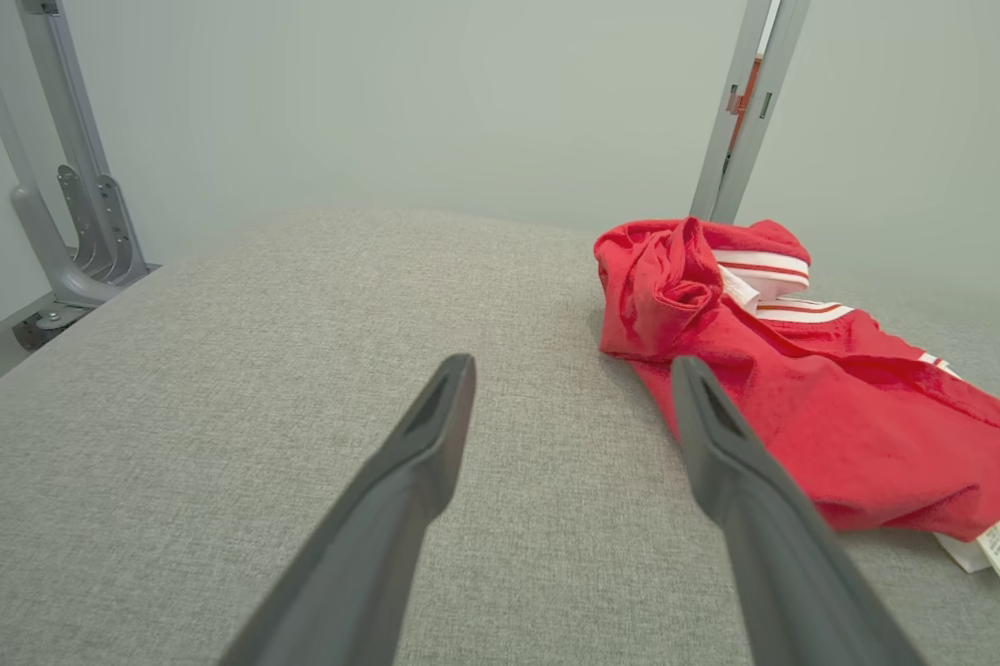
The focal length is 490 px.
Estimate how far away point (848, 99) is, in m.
0.691
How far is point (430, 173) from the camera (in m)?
0.773
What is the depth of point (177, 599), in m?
0.173
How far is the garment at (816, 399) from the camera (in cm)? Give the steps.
Physical size: about 23.8 cm
Edges: (603, 234), (986, 530)
Size in the image = sqrt((986 - 603)^2 + (530 - 234)^2) = 484 px
Depth = focal length * physical size / size in the image = 490 * 23.8 / 484 = 24.1 cm
